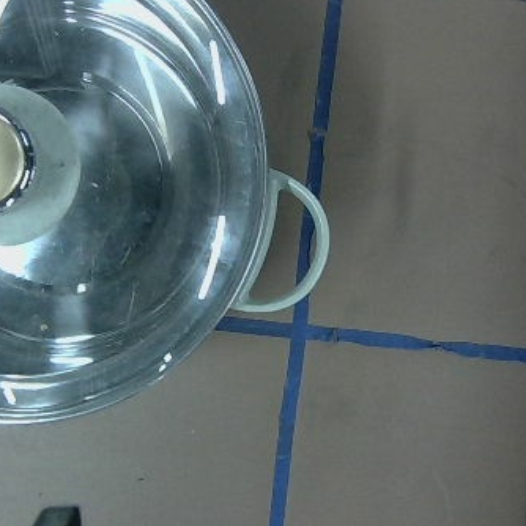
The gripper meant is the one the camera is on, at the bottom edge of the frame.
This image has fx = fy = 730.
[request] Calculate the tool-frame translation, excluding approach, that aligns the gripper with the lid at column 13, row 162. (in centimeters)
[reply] left: 10.5 centimeters, up: 8.2 centimeters
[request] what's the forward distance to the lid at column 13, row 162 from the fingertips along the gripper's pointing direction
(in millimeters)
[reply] 137 millimeters
